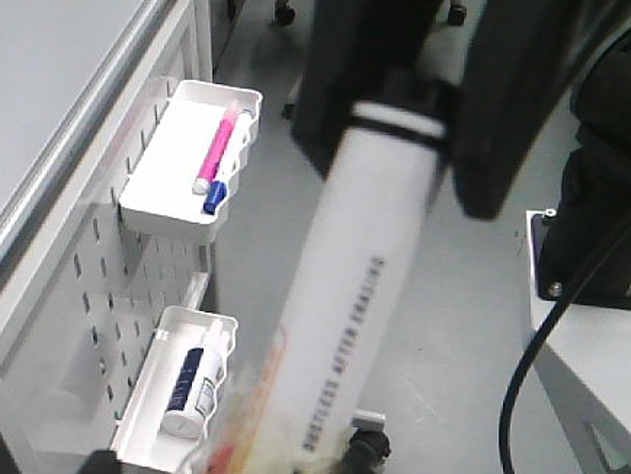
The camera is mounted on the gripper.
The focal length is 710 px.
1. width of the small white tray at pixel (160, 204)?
0.090 metres
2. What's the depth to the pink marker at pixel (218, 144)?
0.670 metres
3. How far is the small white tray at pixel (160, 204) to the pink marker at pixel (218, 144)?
0.102 metres
